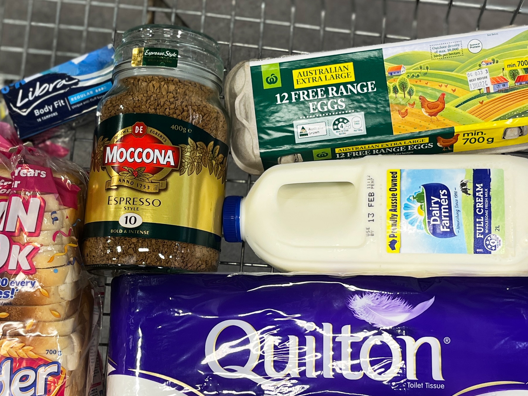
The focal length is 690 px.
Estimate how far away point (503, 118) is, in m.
0.574
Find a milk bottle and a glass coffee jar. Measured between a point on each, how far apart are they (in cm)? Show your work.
Milk bottle: pixel (391, 214), depth ≈ 55.9 cm
Glass coffee jar: pixel (159, 157), depth ≈ 53.7 cm
Gap across the image ≈ 18.7 cm
Depth gap = 55.9 − 53.7 = 2.2 cm
Distance = √(gap across the image² + depth gap²) = √(18.7² + 2.2²) = 18.8 cm
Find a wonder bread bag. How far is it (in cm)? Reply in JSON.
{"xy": [5, 327], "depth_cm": 55.3}
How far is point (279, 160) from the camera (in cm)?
59.7
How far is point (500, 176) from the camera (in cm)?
56.0
